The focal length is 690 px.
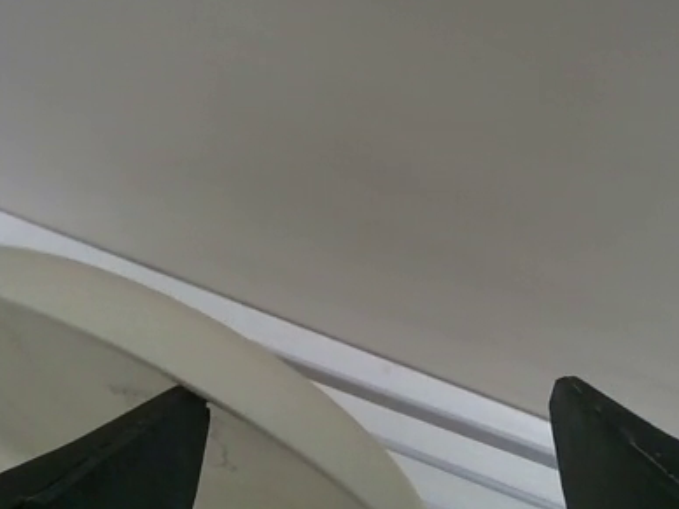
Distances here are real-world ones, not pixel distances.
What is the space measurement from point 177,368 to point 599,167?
0.477 ft

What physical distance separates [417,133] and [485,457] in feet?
0.556

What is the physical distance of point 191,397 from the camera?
14.1cm

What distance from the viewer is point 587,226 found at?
237 mm

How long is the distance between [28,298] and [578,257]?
0.598 ft

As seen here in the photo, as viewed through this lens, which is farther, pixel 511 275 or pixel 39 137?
pixel 39 137

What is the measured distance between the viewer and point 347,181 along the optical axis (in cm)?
27.3

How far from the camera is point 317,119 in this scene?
0.839 ft

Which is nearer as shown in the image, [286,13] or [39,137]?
[286,13]

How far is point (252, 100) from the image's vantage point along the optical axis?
0.862 ft

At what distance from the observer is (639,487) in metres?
0.089

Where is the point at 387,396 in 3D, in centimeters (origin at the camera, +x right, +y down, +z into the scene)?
(2.4, 7.2, 34.5)

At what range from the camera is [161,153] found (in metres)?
0.312

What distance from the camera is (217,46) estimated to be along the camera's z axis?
0.250m

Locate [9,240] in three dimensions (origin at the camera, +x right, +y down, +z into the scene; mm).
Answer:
(-186, -7, 409)

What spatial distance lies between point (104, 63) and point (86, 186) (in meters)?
0.093

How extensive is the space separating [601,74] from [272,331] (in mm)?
226

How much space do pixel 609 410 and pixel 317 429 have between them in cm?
6.3

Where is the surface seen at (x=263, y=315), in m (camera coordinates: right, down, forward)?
(-0.040, 0.033, 0.375)

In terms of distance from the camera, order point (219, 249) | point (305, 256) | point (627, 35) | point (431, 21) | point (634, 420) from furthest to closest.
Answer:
1. point (219, 249)
2. point (305, 256)
3. point (431, 21)
4. point (627, 35)
5. point (634, 420)

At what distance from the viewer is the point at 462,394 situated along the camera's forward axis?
0.344 metres

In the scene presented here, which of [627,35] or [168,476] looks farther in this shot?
[627,35]

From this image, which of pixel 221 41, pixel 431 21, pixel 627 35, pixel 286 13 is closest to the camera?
pixel 627 35
